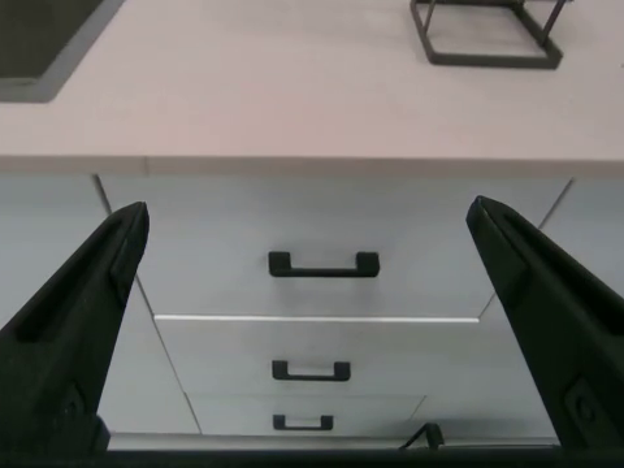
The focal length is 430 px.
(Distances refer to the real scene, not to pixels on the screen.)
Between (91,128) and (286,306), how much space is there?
0.244m

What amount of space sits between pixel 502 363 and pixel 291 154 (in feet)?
1.418

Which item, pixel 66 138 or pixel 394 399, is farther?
pixel 394 399

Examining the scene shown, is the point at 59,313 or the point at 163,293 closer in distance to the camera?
the point at 59,313

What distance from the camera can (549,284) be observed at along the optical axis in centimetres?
9.5

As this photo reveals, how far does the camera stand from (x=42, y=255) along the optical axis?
1.169ft

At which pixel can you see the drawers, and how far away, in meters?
(320, 306), 0.432 meters

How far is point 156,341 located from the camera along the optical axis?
0.474 m

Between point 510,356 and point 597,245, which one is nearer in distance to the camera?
point 597,245

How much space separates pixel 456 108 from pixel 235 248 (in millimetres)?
204

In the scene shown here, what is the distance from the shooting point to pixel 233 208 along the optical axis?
12.67 inches

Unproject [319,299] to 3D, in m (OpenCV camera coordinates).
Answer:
(0.005, 0.066, 0.424)

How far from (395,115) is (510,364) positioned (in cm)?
40.5

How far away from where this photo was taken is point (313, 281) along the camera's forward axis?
1.314 feet

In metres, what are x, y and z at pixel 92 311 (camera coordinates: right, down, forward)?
(-0.046, 0.016, 0.084)

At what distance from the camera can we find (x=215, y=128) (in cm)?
28.7

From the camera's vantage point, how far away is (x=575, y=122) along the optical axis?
31.6cm

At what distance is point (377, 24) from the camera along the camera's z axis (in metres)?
0.412
